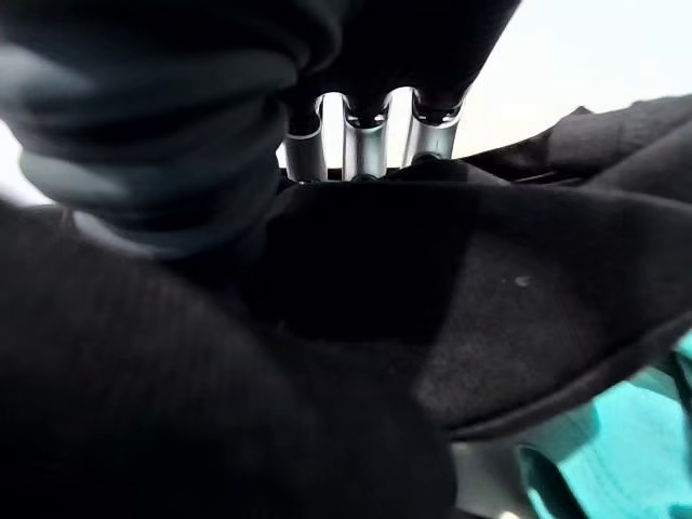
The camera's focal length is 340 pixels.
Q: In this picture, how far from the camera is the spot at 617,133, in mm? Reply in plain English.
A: The camera sees the spot at 617,133 at a depth of 85 millimetres.
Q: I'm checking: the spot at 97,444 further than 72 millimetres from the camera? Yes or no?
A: no
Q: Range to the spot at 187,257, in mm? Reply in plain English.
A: The scene depth at the spot at 187,257 is 62 millimetres.
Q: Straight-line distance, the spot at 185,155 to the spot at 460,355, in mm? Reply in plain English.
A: Straight-line distance, the spot at 185,155 to the spot at 460,355: 56 millimetres.
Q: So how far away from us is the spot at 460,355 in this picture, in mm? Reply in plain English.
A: Seen from the camera, the spot at 460,355 lies at a depth of 62 millimetres.
